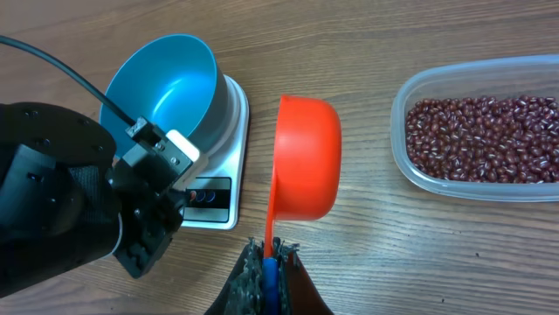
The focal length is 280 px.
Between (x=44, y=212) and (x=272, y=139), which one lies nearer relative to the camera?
(x=44, y=212)

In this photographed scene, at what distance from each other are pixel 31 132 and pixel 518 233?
1.231 feet

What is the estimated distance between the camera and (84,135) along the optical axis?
0.559 feet

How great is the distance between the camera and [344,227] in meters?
0.309

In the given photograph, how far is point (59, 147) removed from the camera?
0.151m

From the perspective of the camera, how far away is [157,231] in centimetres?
24.7

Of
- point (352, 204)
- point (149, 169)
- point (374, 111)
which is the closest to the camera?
point (149, 169)

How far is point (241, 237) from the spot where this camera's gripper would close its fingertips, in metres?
0.261

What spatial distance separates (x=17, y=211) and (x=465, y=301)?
340 millimetres

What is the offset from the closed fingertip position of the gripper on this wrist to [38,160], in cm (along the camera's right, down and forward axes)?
(-12.0, -3.3, 4.7)

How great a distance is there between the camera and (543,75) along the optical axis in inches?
9.47

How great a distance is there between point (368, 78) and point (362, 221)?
179 millimetres

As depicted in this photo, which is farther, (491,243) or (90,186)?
(491,243)

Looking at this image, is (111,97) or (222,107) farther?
(111,97)

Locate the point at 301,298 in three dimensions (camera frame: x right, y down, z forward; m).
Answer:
(0.005, 0.031, 0.061)

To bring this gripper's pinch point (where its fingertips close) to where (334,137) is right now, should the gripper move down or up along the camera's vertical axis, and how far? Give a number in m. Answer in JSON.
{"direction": "up", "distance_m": 0.042}

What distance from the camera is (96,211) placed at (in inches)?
8.12

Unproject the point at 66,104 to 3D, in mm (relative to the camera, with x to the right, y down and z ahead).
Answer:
(-418, -102, 557)

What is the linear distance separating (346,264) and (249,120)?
0.222 meters

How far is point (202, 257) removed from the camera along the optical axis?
0.353 metres

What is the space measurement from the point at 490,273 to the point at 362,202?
127 mm

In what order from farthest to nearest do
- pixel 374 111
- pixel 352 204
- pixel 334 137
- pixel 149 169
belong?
pixel 374 111, pixel 352 204, pixel 149 169, pixel 334 137

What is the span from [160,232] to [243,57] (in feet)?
0.978

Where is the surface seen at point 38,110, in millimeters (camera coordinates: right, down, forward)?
(-137, -26, 162)

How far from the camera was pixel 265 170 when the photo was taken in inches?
14.32

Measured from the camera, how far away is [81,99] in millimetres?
546

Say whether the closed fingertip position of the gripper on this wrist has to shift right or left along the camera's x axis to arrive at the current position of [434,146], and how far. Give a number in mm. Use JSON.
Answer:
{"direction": "right", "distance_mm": 145}
